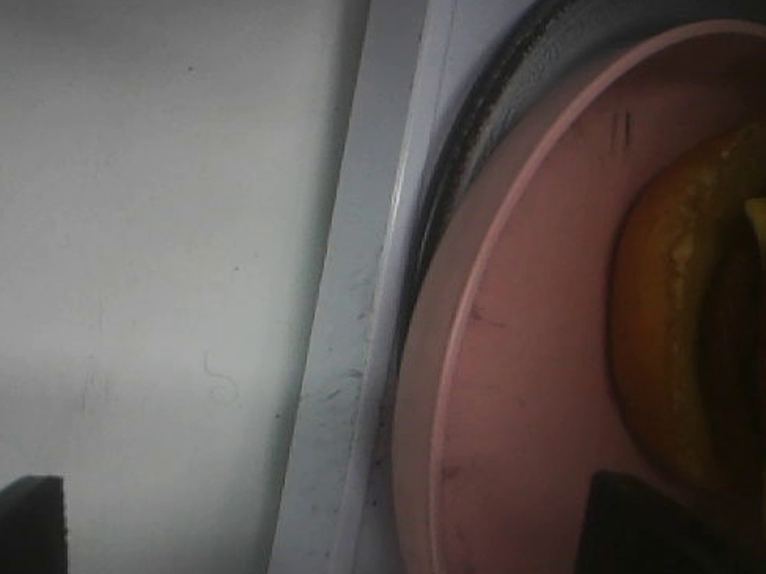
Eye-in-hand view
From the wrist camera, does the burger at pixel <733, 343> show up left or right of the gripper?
Hmm, right.
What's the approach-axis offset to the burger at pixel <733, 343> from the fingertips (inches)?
3.4 in in the pointing direction.
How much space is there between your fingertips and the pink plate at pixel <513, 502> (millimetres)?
Distance is 119 mm.
